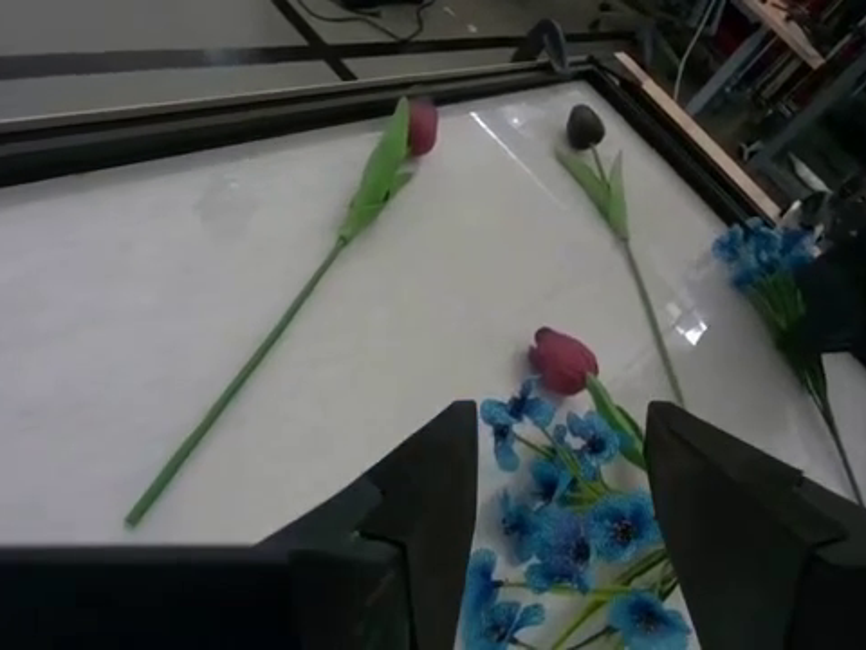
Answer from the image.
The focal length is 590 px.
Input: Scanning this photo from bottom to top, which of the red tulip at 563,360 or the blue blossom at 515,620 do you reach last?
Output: the red tulip
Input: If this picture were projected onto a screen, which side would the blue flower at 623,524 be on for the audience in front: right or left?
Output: right
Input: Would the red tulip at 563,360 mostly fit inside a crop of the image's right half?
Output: yes
